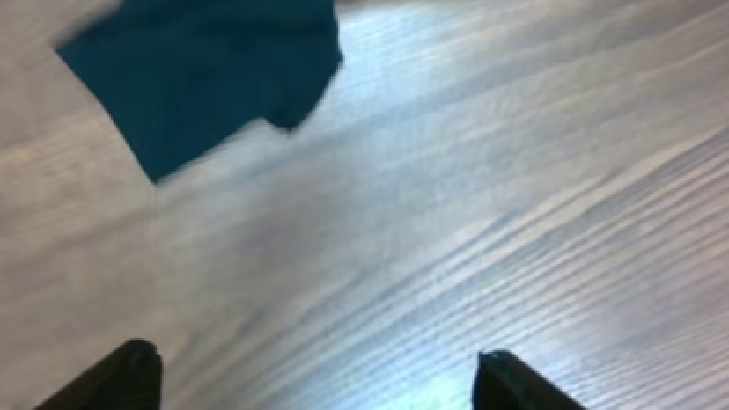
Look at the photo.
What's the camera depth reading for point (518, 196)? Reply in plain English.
The camera is separated from point (518, 196) by 38.7 cm.

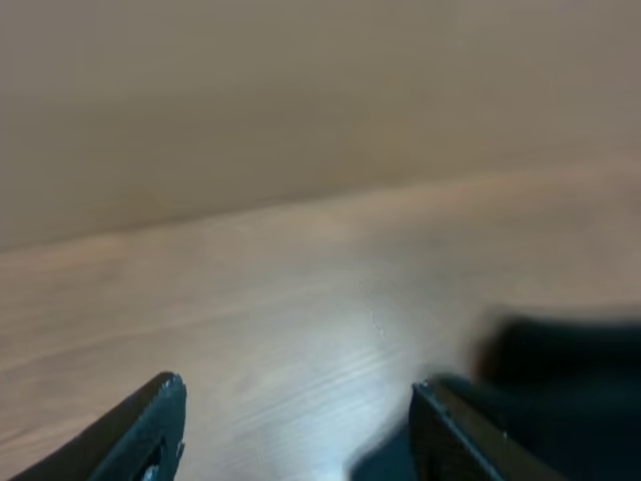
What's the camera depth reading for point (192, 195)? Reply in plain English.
The camera is separated from point (192, 195) by 60.2 cm.

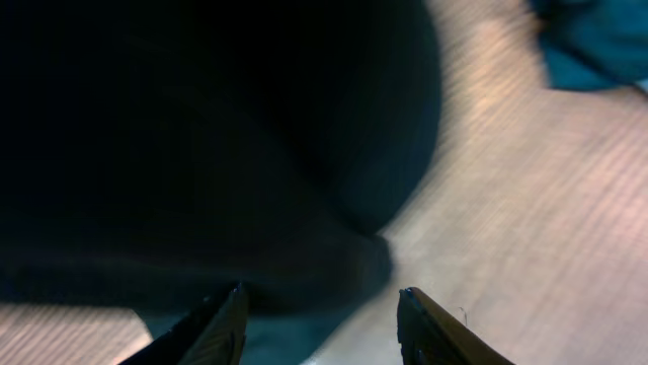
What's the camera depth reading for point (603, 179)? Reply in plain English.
The camera is separated from point (603, 179) by 29.6 cm.

